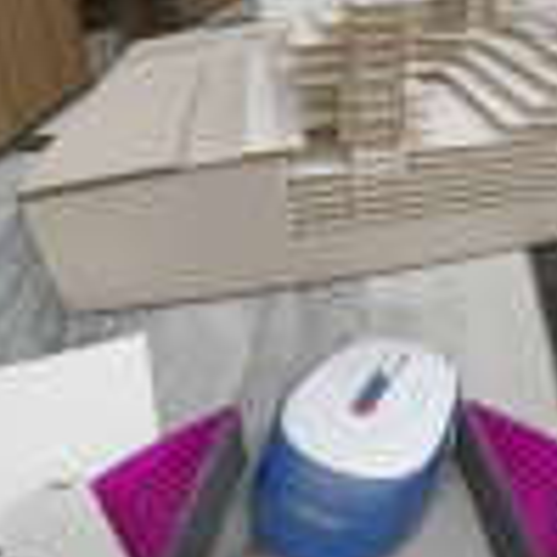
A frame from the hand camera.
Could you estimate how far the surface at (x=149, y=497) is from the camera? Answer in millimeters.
~108 mm
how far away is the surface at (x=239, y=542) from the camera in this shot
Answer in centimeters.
~17.4 cm
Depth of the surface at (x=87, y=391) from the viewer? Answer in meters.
~0.242 m
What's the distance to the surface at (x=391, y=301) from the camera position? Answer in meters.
~0.268 m
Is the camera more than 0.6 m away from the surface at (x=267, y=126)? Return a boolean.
false
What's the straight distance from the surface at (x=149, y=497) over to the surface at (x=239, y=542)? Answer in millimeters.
~85 mm
